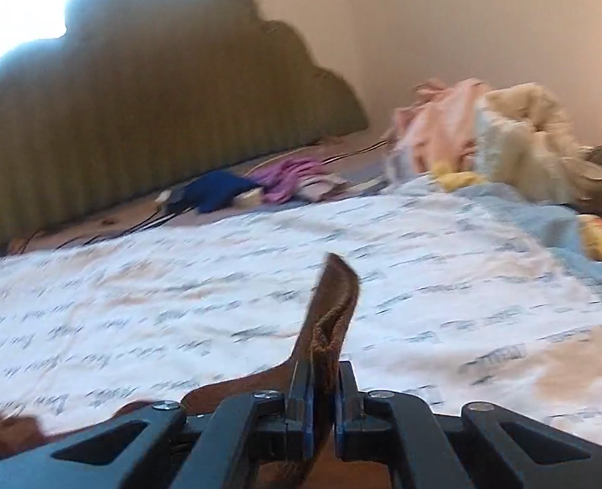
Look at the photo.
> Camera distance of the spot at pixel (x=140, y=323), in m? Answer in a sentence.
The camera sees the spot at pixel (x=140, y=323) at a depth of 0.454 m.
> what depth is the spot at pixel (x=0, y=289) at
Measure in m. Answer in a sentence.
In this image, the depth of the spot at pixel (x=0, y=289) is roughly 0.563 m.
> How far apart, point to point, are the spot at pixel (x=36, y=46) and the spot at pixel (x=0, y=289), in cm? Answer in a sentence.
The vector from the spot at pixel (x=36, y=46) to the spot at pixel (x=0, y=289) has a length of 83.9 cm.
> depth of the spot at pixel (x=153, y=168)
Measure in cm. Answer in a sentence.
The distance between the lens and the spot at pixel (x=153, y=168) is 138.3 cm.
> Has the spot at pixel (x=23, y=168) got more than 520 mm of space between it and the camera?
Yes
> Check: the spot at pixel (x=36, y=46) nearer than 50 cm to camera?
No
